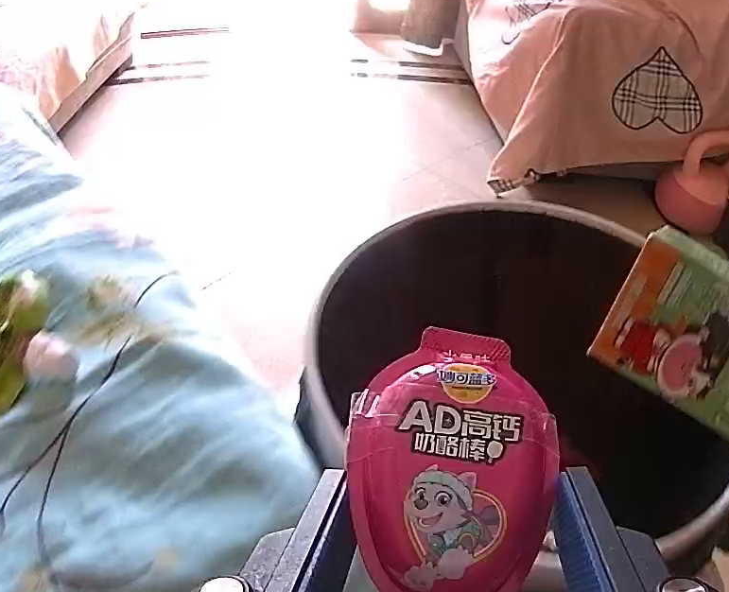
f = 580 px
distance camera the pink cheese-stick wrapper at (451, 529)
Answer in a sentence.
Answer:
The pink cheese-stick wrapper at (451, 529) is at a depth of 9.7cm.
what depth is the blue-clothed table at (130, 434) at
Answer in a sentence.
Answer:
The depth of the blue-clothed table at (130, 434) is 22.0cm.
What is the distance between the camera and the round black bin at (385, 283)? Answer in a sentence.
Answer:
The round black bin at (385, 283) has a depth from the camera of 28.9cm.
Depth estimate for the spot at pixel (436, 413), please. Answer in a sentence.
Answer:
The scene depth at the spot at pixel (436, 413) is 10.8cm.
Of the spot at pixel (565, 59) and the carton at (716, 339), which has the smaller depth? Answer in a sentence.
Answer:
In the depth comparison of the spot at pixel (565, 59) and the carton at (716, 339), the closer one is the carton at (716, 339).
